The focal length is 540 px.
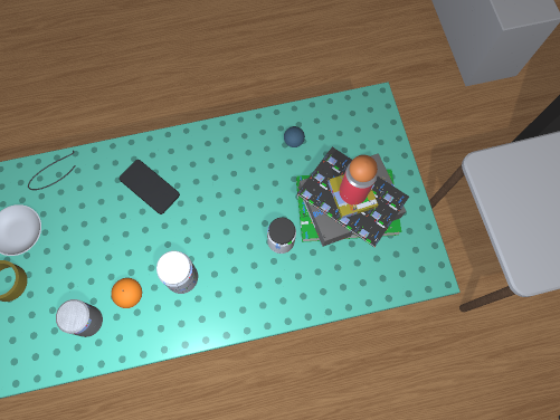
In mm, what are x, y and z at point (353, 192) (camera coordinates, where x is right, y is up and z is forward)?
(159, 38, 1171)

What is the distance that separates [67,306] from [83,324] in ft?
0.179

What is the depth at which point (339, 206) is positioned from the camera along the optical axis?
1249 millimetres

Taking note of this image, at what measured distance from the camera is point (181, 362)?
1865 millimetres

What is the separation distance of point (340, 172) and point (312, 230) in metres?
0.156

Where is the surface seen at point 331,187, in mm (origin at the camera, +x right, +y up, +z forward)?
(120, 54, 1265)

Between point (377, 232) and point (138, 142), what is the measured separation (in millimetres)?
663

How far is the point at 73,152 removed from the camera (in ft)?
4.596

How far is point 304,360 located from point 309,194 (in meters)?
0.814

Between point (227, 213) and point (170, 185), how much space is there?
0.539 ft

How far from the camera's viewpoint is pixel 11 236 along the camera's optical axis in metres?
1.330

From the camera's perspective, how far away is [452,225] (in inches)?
80.07

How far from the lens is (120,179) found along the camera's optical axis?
1.376 meters

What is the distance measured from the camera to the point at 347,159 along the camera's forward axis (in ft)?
4.293

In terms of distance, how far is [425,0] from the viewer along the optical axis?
2.335 meters

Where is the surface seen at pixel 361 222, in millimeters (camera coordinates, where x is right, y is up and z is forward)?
(189, -29, 1261)

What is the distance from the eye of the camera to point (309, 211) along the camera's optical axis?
132.1cm
